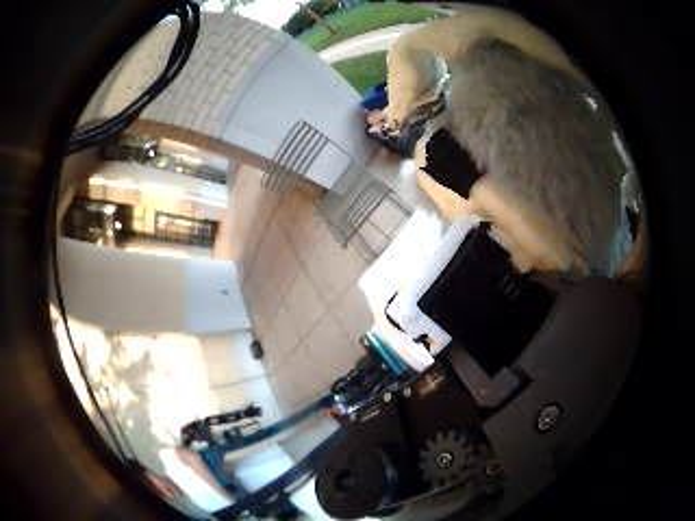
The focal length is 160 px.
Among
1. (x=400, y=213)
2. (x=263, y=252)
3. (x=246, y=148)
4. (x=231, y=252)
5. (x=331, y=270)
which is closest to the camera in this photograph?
(x=246, y=148)

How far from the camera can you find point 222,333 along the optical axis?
2.41 metres

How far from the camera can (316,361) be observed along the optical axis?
5.426 feet

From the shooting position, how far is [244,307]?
3039 mm

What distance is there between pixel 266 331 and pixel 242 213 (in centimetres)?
299.2

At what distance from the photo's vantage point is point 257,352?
2.45 meters

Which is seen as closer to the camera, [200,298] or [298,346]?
[298,346]

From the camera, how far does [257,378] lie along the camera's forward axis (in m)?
2.23

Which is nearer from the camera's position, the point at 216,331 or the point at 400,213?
the point at 400,213

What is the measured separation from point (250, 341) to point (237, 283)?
1396 mm

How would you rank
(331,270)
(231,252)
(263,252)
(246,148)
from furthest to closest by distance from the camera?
(231,252) → (263,252) → (331,270) → (246,148)

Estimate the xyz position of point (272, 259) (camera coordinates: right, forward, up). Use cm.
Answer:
(-113.1, 242.2, -5.7)

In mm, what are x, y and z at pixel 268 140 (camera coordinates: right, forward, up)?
(-503, 868, 747)

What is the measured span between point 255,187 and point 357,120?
127.68 inches

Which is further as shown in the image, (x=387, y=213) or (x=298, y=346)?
(x=298, y=346)

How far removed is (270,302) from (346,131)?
7.886 feet

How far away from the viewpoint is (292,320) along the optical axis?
197.1 cm

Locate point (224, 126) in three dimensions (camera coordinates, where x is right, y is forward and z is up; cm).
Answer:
(-71.5, 66.1, 75.9)

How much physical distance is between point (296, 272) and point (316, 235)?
0.54 meters

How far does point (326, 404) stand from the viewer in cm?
59.9

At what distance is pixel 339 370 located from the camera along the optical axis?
144.4 centimetres

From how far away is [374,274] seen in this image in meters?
0.45

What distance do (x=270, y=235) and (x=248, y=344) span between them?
6.793 ft
